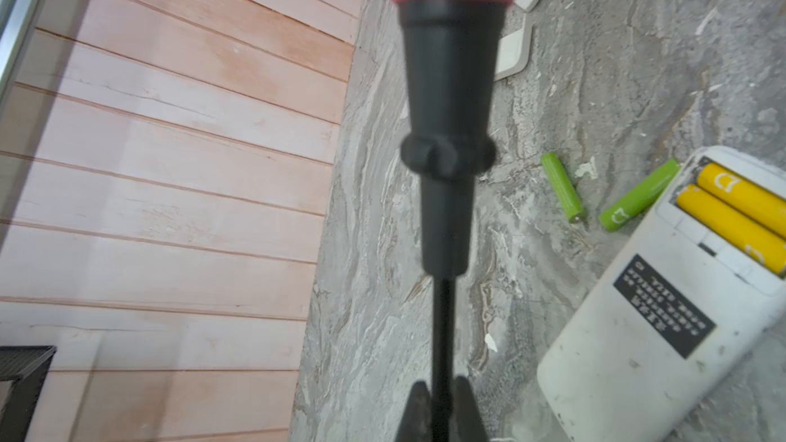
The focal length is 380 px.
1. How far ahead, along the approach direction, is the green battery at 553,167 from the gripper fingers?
around 13.8 centimeters
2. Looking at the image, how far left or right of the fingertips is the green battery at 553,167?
right: 6.9 centimeters
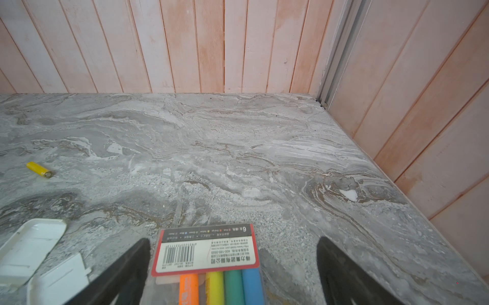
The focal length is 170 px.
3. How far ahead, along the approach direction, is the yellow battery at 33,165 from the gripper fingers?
around 14.5 centimeters
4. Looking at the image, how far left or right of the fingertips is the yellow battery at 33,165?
left: 27.6 centimeters
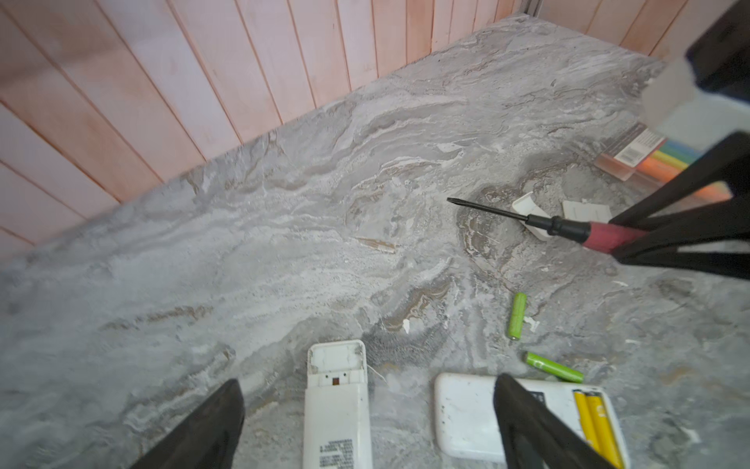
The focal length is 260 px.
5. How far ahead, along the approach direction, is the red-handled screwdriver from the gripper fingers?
around 11.5 centimeters
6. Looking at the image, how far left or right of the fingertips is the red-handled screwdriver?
right: 17.8 centimeters
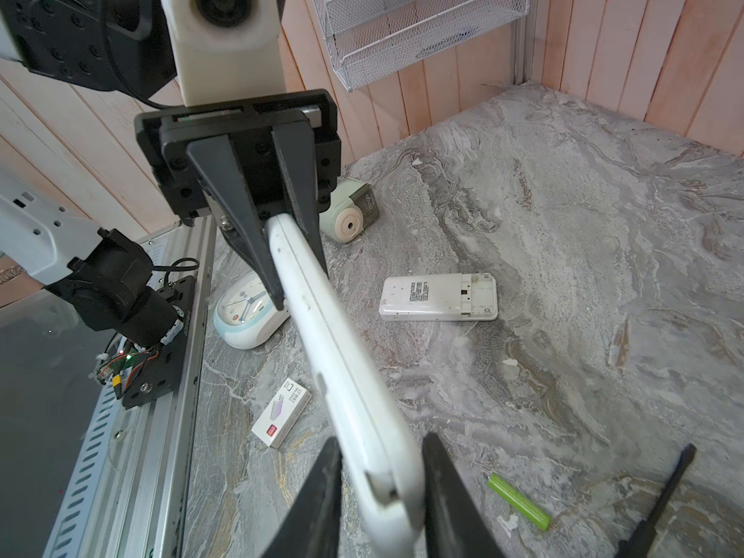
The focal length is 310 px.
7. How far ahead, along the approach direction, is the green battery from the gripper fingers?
around 6.8 centimeters
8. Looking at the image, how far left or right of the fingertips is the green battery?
right: 9.9 centimeters
